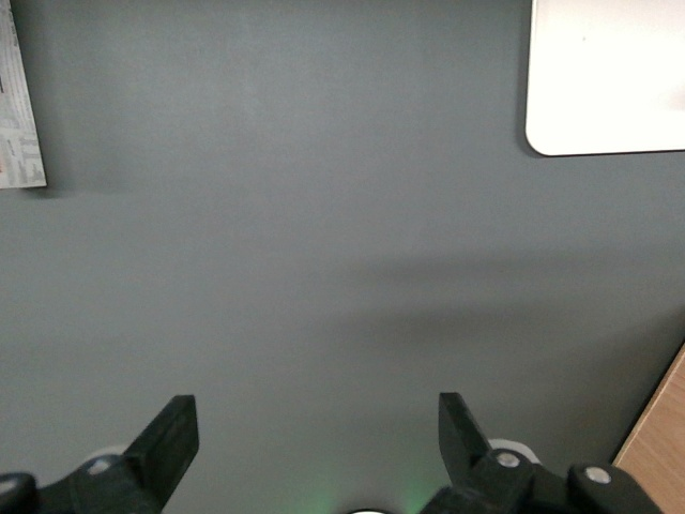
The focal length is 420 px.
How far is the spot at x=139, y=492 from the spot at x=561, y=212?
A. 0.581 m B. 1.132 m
A. 0.581 m
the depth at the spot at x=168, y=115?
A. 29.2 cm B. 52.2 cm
B. 52.2 cm
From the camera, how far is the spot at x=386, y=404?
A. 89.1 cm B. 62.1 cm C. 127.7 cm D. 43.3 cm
B. 62.1 cm
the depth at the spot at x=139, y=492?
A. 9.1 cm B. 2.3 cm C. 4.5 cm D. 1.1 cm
A. 9.1 cm
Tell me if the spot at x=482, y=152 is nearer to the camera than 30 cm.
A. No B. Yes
A. No
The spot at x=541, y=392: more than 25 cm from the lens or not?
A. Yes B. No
A. Yes
